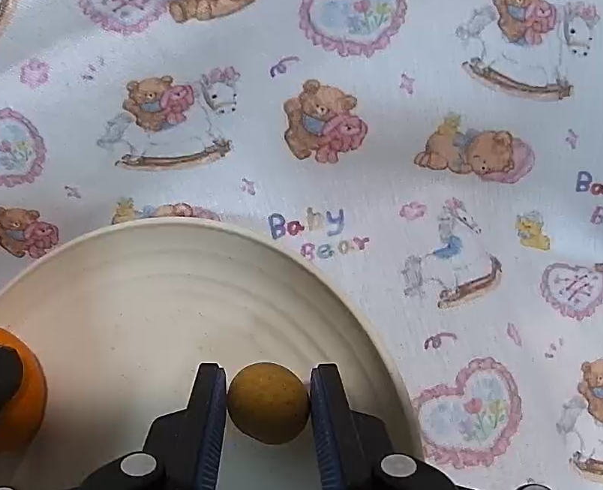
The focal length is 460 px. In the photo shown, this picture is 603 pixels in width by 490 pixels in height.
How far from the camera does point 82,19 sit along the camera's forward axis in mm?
114

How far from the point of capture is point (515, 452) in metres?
0.12

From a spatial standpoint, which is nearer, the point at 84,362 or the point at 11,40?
the point at 11,40

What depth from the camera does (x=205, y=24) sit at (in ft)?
0.42

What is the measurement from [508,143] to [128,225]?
0.15 metres

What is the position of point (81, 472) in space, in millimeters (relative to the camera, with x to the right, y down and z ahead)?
(-78, 82, 138)

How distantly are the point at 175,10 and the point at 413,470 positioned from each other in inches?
5.24

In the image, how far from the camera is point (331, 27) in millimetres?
137

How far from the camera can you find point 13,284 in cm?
16.8

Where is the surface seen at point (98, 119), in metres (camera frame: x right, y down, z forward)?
(-0.068, -0.043, 0.142)

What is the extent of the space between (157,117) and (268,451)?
0.12 metres

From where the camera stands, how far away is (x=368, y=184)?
18.1cm

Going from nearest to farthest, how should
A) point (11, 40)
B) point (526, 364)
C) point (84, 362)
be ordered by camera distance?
point (11, 40) → point (526, 364) → point (84, 362)

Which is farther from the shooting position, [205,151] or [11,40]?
[205,151]

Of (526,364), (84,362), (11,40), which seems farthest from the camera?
(84,362)

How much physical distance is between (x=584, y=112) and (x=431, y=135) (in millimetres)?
62

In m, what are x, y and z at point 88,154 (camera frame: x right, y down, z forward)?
(-0.076, -0.033, 0.151)

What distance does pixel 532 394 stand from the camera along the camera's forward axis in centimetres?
12.8

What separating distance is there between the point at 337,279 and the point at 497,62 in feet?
0.33

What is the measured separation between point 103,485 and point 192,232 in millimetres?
109

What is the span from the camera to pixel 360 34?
14.1cm

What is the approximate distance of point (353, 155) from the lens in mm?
173
